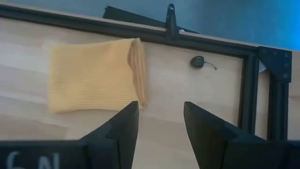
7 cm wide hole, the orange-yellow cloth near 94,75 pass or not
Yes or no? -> no
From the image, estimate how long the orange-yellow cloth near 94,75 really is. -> approx. 18.0 cm
